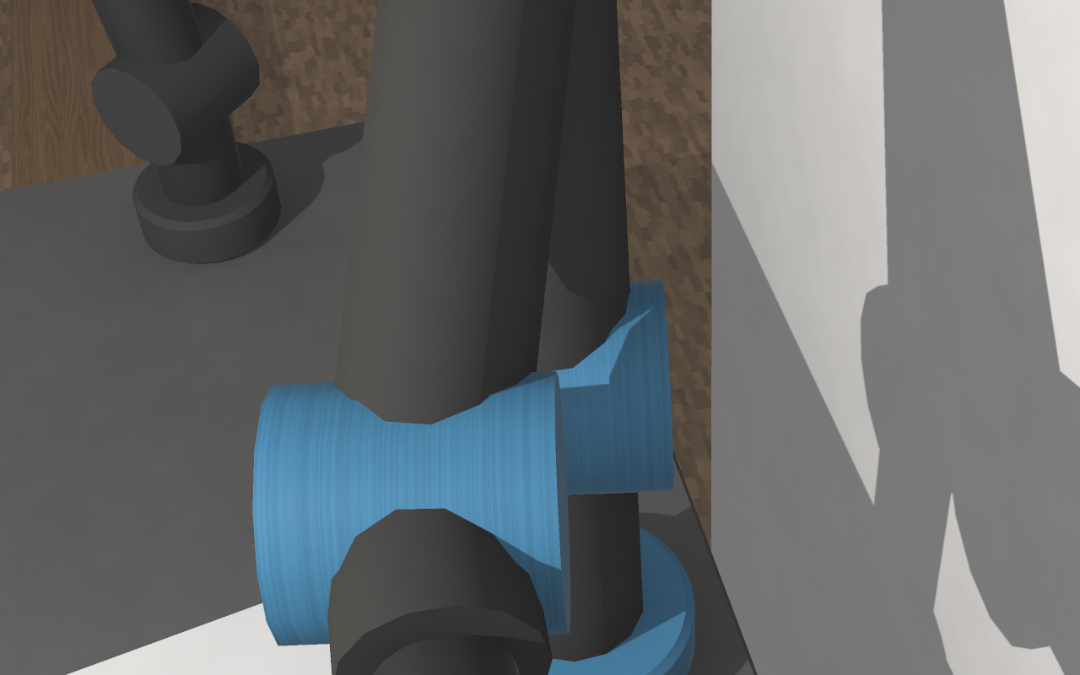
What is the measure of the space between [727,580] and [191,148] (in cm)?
72.5

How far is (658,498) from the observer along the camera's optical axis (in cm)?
93.8

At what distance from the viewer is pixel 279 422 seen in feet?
1.881

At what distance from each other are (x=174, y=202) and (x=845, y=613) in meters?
0.518

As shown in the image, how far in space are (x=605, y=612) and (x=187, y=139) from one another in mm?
403

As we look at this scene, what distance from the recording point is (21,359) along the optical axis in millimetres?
1047

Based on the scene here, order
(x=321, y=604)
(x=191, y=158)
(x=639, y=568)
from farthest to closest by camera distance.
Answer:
(x=191, y=158)
(x=639, y=568)
(x=321, y=604)

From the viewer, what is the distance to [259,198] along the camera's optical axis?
1.088 metres

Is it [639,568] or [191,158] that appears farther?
[191,158]

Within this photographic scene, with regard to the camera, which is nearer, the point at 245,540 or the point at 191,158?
the point at 245,540

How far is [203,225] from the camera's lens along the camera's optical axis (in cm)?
107.3

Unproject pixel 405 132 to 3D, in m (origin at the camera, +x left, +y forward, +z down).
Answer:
(0.045, 0.580, -0.068)

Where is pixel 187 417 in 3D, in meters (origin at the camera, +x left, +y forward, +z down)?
(0.202, 1.004, 0.046)

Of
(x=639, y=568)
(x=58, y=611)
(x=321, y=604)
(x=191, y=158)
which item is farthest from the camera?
(x=191, y=158)

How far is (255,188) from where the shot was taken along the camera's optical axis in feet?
3.580

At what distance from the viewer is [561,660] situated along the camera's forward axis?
826mm

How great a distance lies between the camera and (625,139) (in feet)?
7.386

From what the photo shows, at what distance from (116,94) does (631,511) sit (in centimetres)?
43.6

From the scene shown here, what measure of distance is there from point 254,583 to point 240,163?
0.304m

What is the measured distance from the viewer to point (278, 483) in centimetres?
56.1

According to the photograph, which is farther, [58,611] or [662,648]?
[58,611]

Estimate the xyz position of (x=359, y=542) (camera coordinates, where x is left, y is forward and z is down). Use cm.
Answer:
(5.7, 55.5, 6.5)

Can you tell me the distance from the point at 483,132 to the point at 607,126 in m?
0.103
